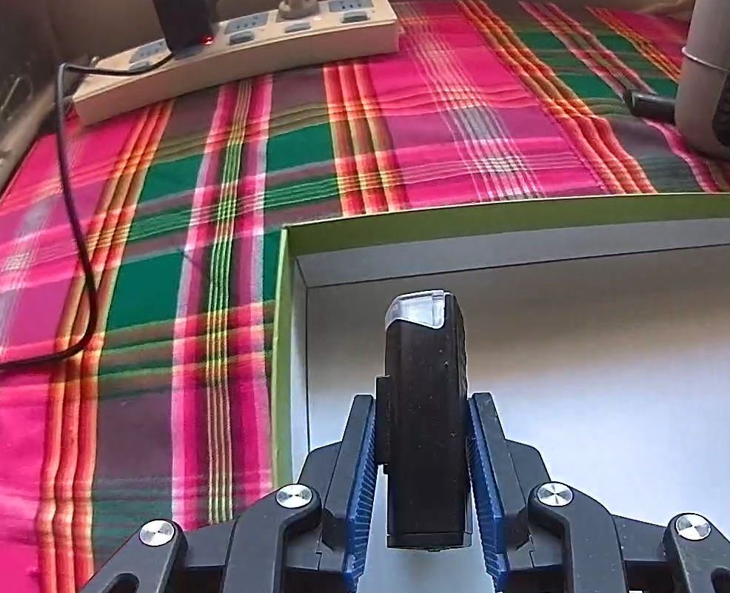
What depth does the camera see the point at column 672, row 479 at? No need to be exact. 0.12m.
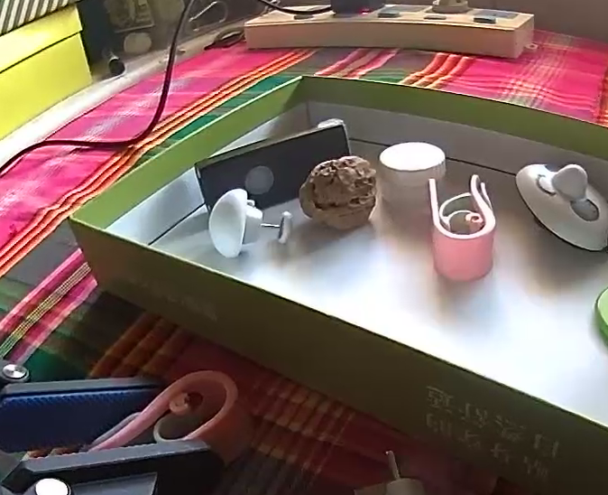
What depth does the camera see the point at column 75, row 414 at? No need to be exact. 0.14m.
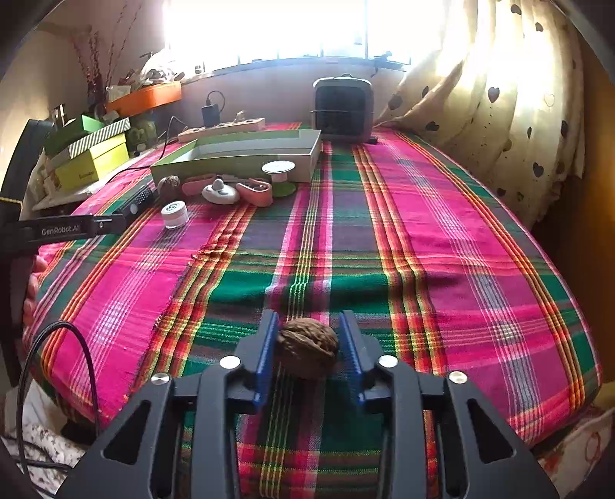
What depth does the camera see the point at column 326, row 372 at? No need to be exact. 0.10m.
